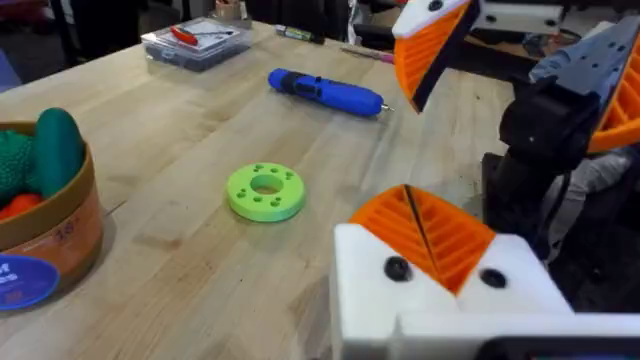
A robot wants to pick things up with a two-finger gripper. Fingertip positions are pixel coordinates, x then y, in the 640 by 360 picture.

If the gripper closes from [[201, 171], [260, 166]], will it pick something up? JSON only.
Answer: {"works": false, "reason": "misses"}

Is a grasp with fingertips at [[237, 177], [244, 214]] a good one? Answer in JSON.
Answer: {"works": false, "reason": "finger_hits_object"}

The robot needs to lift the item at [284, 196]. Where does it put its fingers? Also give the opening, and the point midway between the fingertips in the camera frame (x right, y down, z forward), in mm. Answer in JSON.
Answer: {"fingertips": [[264, 191], [272, 235]], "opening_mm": 71, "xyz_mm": [-54, 31, 399]}

